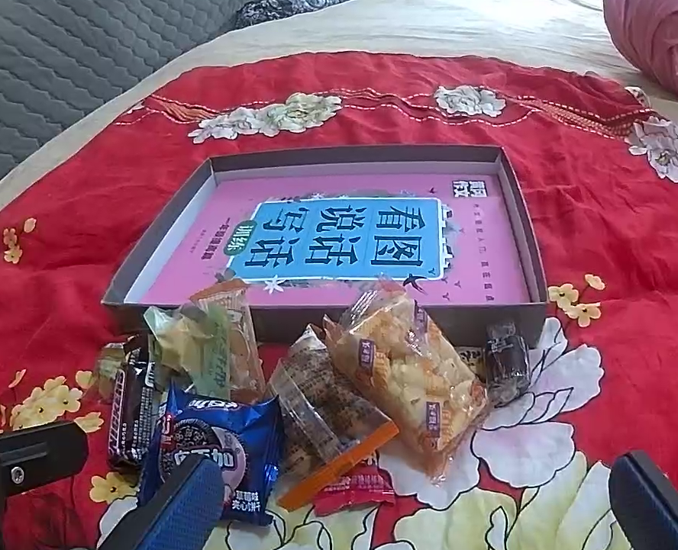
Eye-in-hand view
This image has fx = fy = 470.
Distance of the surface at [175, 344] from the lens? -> 25.5 cm
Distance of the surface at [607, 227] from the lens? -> 34.5 cm
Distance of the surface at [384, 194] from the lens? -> 42.5 cm
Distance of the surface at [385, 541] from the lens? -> 18.6 cm
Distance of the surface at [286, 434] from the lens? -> 21.8 cm
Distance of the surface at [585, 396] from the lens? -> 22.9 cm
